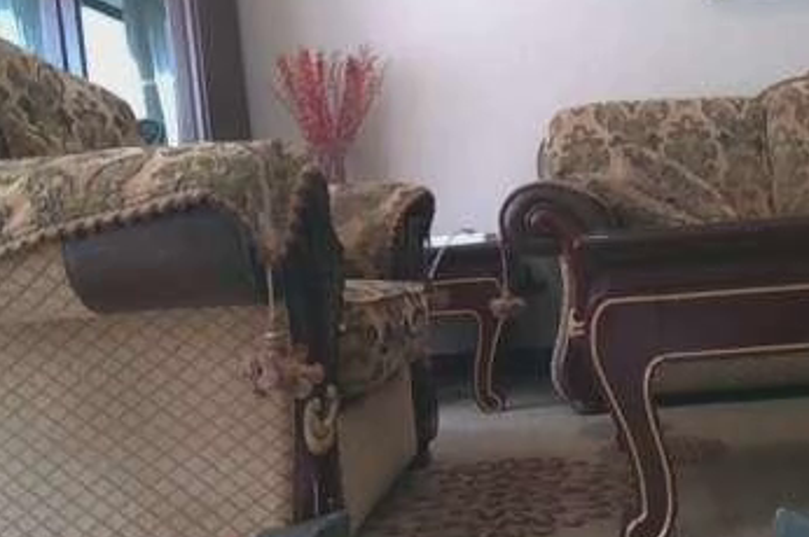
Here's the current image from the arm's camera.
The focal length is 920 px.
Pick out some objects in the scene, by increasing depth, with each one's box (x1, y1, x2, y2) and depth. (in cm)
- small wooden side table: [428, 236, 526, 413]; 265.9 cm
- red dried flower: [274, 47, 383, 182]; 333.1 cm

